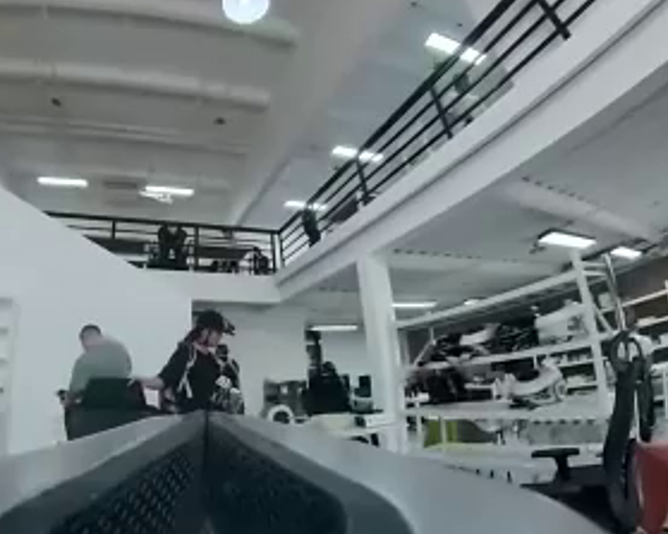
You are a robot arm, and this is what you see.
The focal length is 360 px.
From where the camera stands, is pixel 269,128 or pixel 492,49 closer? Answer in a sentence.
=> That would be pixel 492,49.
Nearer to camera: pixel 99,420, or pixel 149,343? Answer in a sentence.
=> Pixel 99,420 sits closer.
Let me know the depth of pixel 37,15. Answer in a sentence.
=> Pixel 37,15 sits about 3.35 m away.
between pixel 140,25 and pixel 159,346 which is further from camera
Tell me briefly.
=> Pixel 140,25, I'd say.
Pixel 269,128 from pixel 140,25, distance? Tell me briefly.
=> Roughly 2.98 m in a straight line.
